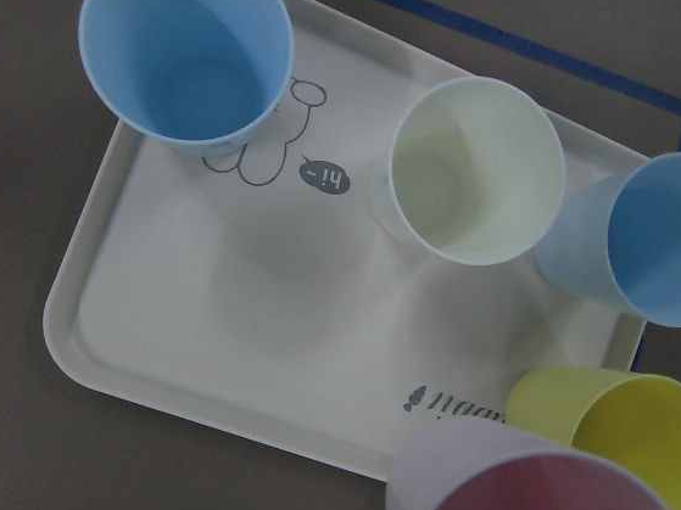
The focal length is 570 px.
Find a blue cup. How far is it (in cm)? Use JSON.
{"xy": [645, 242], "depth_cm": 30.6}
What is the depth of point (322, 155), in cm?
30.4
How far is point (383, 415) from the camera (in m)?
0.314
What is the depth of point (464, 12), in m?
0.321
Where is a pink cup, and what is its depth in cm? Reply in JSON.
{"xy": [442, 482], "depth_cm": 15.8}
